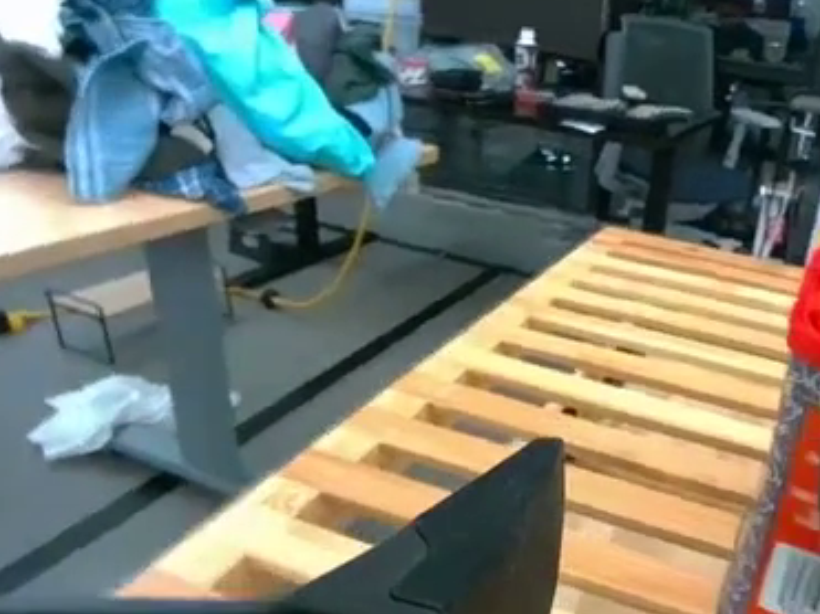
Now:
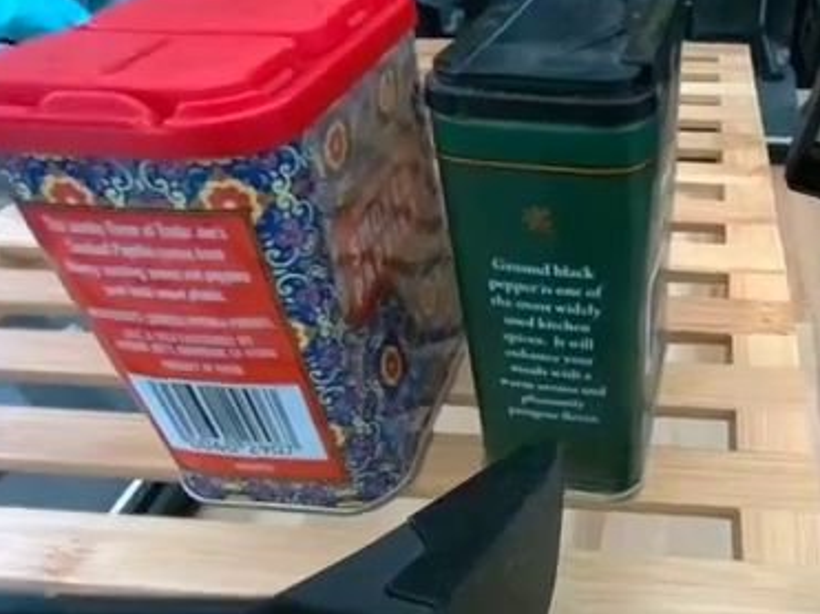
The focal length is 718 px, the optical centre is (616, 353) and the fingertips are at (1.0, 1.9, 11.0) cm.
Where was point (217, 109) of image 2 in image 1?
out of view
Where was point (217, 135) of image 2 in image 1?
out of view
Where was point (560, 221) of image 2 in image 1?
out of view
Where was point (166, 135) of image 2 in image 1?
out of view
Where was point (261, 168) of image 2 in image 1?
out of view
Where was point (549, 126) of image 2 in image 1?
out of view
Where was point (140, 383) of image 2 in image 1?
[782, 551]
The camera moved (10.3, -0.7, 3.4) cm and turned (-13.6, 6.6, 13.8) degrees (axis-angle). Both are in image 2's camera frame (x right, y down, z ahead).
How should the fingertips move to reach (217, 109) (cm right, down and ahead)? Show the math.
Same point in image 1: out of view, so can't triangulate
Depth ≈ 9.1 cm
Right of the camera = (x - centre x) × depth / focal length = (217 - 616) × 9.1 / 718 = -5.1 cm
Down from the camera = (y - centre y) × depth / focal length = (109 - 353) × 9.1 / 718 = -3.1 cm
Offset = (right, down, depth) - fingertips = (-5.1, -3.1, 9.1) - (1.0, 1.9, 11.0) = (-6.1, -5.0, -1.9) cm
Between the fingers? no
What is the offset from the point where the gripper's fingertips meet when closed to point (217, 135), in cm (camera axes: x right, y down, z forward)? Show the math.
Same point in image 1: out of view, so can't triangulate
Depth ≈ 9.1 cm
Right of the camera = (x - centre x) × depth / focal length = (217 - 616) × 9.1 / 718 = -5.1 cm
Down from the camera = (y - centre y) × depth / focal length = (135 - 353) × 9.1 / 718 = -2.8 cm
Offset = (right, down, depth) - fingertips = (-5.1, -2.8, 9.1) - (1.0, 1.9, 11.0) = (-6.1, -4.7, -1.9) cm
Between the fingers? no
